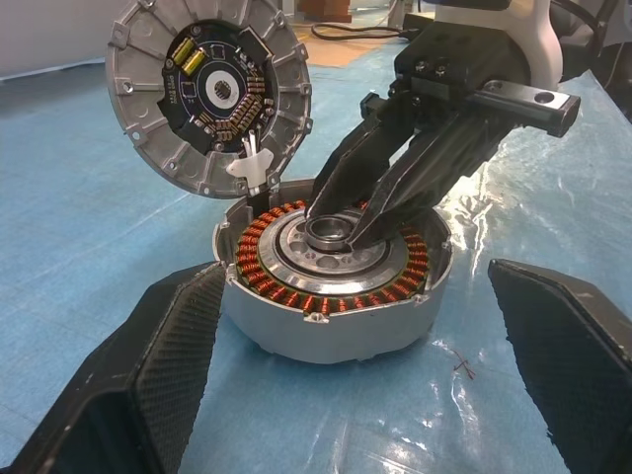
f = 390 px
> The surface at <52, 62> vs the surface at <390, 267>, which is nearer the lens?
the surface at <390, 267>
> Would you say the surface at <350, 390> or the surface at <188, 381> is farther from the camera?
the surface at <350, 390>
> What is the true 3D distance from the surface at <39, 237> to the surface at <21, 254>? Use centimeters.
around 1.5 centimeters
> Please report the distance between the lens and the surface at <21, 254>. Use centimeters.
around 19.7 centimeters
